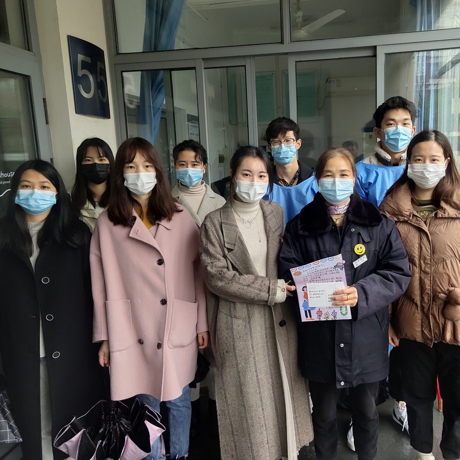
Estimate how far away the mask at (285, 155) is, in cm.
267.0
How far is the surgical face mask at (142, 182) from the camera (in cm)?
216.0
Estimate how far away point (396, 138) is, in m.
2.39
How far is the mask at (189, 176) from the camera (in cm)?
274.0
